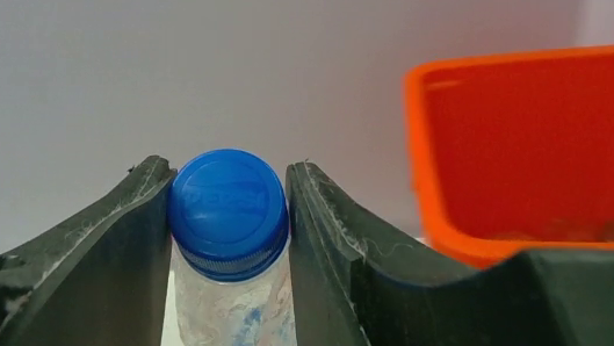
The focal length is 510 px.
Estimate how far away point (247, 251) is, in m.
0.113
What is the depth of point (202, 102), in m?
0.743
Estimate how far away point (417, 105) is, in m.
0.502
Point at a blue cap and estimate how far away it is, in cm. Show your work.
Location: (226, 203)
Opposite edges: (218, 150), (237, 280)
Size in the image = √((237 − 218)² + (280 − 150)²) = 131 px
Actual size ≈ 3.2 cm
Distance from the camera = focal length × actual size / size in the image = 510 × 3.2 / 131 = 12.5 cm
